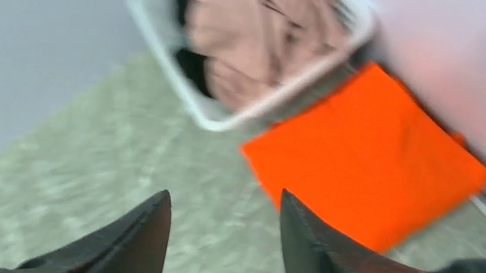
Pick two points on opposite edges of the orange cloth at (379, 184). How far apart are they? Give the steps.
True size ≈ 20.4 cm
Opposite edges: (325, 99), (411, 233)
Size in the image = √((411 - 325)² + (233 - 99)²) = 159 px
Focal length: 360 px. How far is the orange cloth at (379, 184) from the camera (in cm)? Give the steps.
Distance = focal length · true size / size in the image = 360 · 20.4 / 159 = 46.2 cm
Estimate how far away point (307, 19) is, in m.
0.491
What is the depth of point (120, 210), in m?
0.584
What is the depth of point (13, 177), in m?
0.695
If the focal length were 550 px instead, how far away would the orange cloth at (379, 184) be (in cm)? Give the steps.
Distance = focal length · true size / size in the image = 550 · 20.4 / 159 = 70.6 cm
